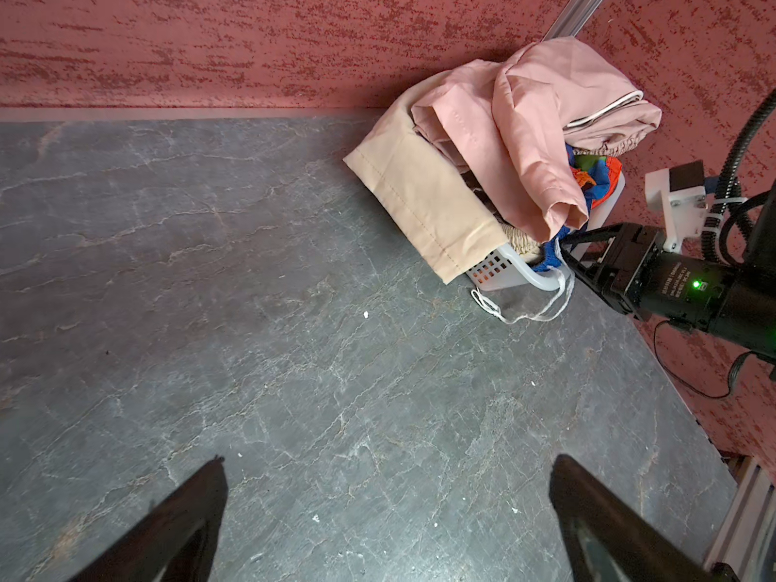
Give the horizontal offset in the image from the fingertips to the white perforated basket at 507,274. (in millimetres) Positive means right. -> 146
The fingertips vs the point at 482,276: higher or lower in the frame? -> Lower.
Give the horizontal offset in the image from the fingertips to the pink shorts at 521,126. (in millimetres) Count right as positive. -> 137
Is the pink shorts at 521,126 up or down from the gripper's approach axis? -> up
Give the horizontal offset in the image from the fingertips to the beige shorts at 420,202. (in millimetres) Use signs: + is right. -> 38
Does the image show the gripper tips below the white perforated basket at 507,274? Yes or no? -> Yes.
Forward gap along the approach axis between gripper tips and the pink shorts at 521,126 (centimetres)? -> 29.6
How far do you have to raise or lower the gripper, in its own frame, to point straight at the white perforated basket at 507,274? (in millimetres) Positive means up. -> -75
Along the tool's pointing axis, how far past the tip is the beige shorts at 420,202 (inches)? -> 11.4
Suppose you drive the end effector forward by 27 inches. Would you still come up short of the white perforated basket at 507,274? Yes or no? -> No.
